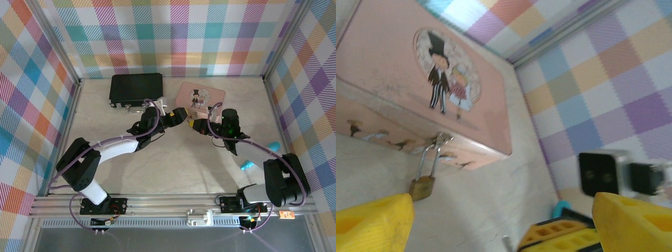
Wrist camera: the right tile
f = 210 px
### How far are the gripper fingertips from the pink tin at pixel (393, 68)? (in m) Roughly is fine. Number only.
0.18

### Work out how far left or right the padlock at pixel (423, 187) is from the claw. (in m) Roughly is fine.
left 0.09

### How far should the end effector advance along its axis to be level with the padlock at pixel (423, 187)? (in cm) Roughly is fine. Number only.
12

